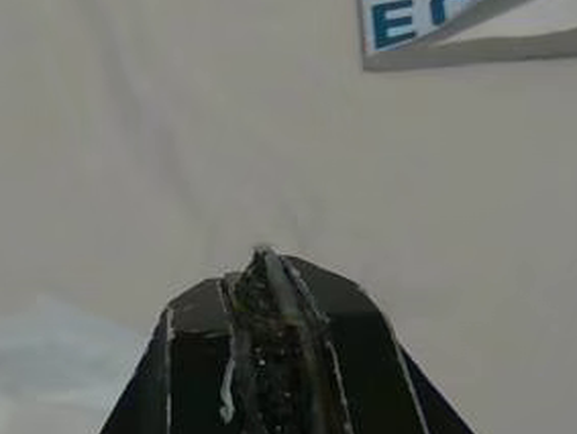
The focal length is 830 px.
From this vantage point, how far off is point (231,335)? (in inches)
Roughly 3.1 in
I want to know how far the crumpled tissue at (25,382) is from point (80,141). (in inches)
Roughly 6.3 in
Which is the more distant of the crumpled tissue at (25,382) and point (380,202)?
Point (380,202)
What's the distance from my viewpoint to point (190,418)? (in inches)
Roughly 2.8 in
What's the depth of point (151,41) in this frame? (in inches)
Roughly 20.7 in
